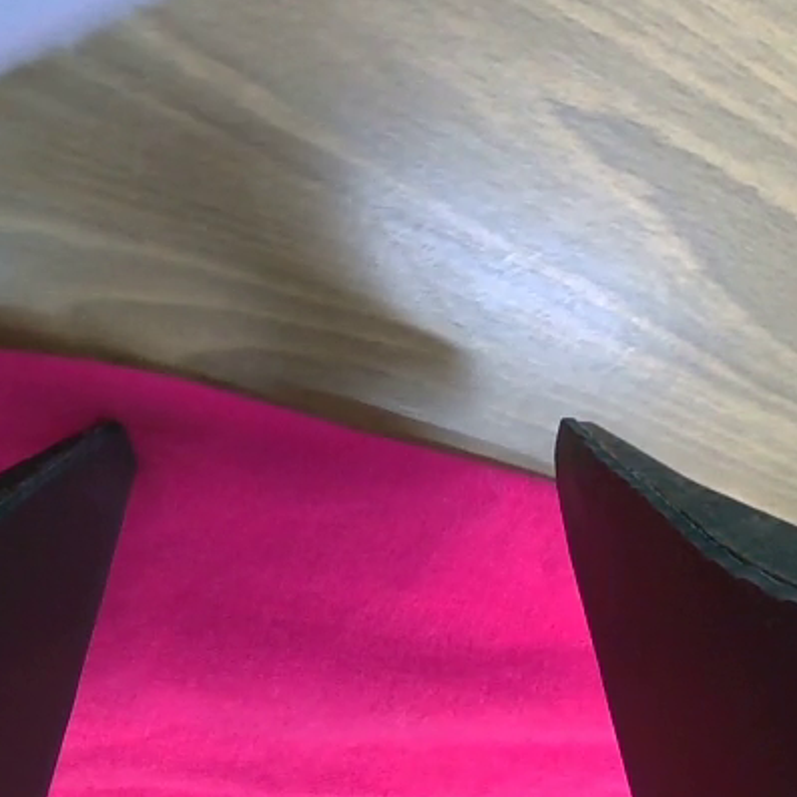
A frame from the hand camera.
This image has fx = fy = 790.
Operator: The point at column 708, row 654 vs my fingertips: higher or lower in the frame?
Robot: lower
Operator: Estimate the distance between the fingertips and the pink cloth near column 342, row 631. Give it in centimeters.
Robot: 5.4
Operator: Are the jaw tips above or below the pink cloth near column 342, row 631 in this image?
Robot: above
